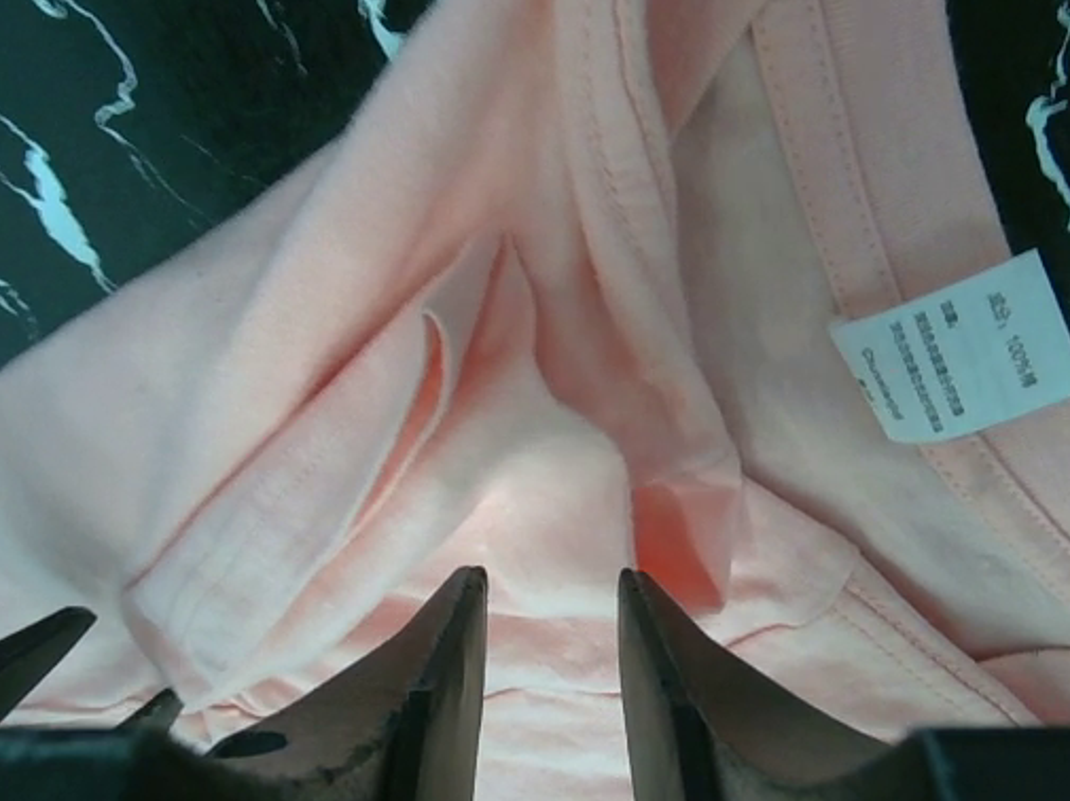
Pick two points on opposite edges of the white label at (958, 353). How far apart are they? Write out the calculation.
Physical size ≈ 2.5 cm
Edge pixels: (935, 293), (987, 429)
Size in the image = √((987 - 935)² + (429 - 293)²) = 146 px
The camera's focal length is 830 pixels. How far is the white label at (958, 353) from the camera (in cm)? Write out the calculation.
Depth = focal length · physical size / size in the image = 830 · 2.5 / 146 = 14.2 cm
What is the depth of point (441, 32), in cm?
12.8
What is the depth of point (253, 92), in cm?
16.2
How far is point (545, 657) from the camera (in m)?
0.22
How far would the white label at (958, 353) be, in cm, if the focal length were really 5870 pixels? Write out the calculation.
Depth = focal length · physical size / size in the image = 5870 · 2.5 / 146 = 100.5 cm
